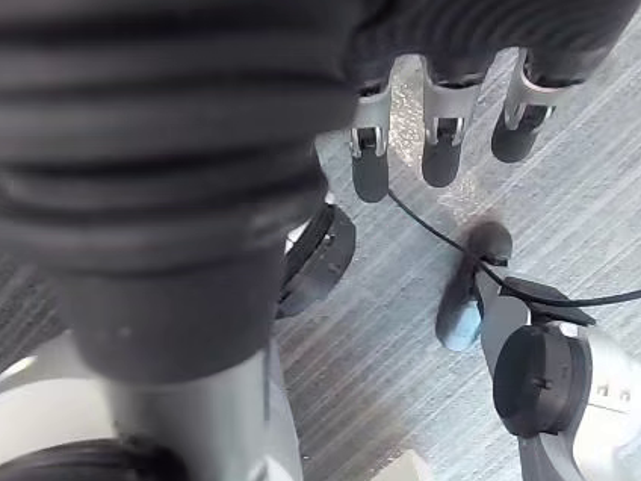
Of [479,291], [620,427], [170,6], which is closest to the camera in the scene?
[170,6]

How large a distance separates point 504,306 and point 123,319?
1.646 feet

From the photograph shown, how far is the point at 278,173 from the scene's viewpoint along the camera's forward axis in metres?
0.064

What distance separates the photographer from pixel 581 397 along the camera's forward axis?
12.52 inches

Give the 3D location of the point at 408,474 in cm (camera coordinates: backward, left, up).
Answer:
(-67.9, -13.9, -36.9)

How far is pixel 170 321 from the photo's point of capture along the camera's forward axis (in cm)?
6.5

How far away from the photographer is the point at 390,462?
2.341 feet

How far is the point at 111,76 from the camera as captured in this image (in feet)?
0.166

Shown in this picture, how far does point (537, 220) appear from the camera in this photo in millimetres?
634

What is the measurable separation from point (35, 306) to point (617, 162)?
31.79 inches

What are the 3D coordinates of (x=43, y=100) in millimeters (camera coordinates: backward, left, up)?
(-51, 29, 14)

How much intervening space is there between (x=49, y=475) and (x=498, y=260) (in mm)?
601

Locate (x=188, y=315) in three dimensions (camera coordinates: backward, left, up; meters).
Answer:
(-0.065, 0.019, -0.011)

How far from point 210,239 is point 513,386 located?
1.203ft

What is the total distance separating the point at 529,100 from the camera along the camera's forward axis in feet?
0.524

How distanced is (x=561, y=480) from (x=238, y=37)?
35.2cm

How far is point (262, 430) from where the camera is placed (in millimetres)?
99

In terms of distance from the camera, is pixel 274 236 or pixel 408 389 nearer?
pixel 274 236

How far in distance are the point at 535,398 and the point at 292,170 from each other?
336 mm

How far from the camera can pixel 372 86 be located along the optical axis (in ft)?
0.503

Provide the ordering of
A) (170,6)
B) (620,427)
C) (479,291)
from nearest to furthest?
(170,6) → (620,427) → (479,291)

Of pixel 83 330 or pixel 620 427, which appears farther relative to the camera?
pixel 620 427

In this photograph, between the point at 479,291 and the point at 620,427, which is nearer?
the point at 620,427
